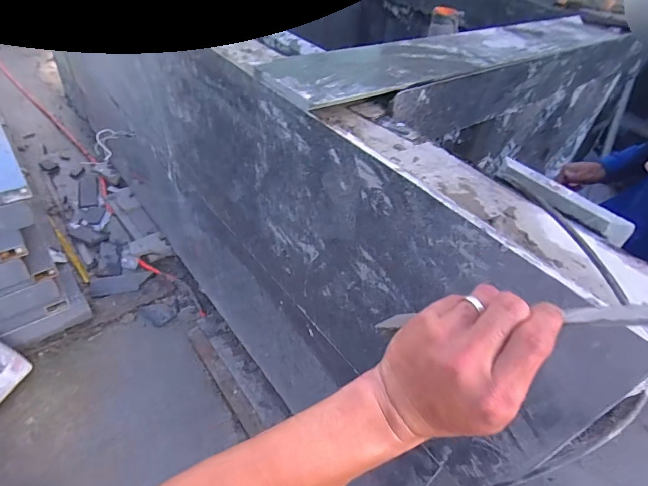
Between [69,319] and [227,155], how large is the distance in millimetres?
1118

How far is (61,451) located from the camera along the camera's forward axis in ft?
4.209

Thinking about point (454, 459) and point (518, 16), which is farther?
point (518, 16)

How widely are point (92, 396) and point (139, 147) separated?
0.948 meters

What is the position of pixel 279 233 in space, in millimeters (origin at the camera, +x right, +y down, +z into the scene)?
(-99, -21, 884)

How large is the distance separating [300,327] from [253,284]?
250 millimetres

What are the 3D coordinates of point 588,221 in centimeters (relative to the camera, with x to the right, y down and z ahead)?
(36.1, -2.9, 53.2)

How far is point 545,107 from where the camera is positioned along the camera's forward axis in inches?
49.27

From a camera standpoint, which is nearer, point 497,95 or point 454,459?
point 454,459

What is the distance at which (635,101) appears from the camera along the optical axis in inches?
80.26

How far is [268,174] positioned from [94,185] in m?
1.825

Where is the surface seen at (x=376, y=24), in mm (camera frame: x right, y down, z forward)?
(274, -1131, 2054)

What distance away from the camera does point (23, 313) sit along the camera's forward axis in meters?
1.443

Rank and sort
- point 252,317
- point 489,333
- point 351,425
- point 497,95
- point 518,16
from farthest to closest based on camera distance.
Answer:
1. point 518,16
2. point 252,317
3. point 497,95
4. point 351,425
5. point 489,333

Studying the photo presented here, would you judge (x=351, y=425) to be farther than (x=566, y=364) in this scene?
No

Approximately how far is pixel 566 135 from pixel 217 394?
1.664m

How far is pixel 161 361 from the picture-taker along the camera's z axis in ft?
5.012

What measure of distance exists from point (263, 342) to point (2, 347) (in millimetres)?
869

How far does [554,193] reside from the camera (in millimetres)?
551

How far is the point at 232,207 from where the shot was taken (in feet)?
3.504

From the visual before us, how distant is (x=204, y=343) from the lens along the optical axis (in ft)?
5.099

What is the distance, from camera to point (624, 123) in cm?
218.2

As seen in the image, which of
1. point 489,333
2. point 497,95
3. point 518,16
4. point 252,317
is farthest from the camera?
point 518,16
